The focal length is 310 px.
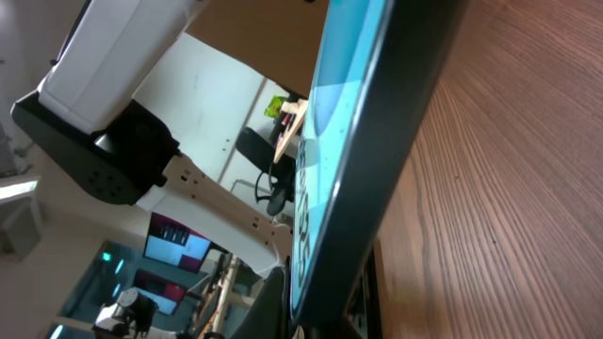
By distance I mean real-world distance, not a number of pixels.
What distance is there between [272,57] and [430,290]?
0.648 meters

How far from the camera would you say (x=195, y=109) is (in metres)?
3.083

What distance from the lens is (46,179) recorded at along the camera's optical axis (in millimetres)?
3259

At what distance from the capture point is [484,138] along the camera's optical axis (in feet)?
1.252

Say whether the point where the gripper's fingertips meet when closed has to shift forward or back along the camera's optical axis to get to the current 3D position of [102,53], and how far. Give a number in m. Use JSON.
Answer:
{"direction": "forward", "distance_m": 0.143}

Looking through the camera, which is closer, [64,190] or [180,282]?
[180,282]

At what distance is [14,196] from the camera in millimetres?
2891

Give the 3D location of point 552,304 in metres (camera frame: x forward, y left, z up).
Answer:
(0.246, -0.207, -0.111)

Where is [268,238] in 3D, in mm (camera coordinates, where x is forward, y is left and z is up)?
(399, 40, -91)

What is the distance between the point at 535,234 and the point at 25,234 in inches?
169.45

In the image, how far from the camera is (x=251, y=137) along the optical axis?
2827 millimetres

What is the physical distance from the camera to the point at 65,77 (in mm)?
249

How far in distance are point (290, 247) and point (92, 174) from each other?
251 millimetres

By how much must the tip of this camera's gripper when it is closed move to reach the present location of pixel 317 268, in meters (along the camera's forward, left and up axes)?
(-0.043, -0.003, 0.018)

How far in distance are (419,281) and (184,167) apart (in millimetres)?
323

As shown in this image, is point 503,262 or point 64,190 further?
point 64,190

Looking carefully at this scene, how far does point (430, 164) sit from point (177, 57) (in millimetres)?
2912

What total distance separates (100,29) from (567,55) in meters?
0.444

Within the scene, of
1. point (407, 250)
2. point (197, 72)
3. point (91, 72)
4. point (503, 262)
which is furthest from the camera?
point (197, 72)

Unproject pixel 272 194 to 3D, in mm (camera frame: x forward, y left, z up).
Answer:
(2801, 236, -237)

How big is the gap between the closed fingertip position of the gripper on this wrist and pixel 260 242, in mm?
300

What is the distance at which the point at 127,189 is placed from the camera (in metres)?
0.302

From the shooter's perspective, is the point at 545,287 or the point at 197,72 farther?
the point at 197,72

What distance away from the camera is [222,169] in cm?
337.7

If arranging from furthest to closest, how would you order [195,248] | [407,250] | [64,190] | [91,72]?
[64,190] > [195,248] > [407,250] > [91,72]

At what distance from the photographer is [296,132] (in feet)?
7.528

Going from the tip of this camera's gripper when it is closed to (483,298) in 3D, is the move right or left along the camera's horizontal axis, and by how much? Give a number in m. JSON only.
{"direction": "right", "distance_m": 0.184}
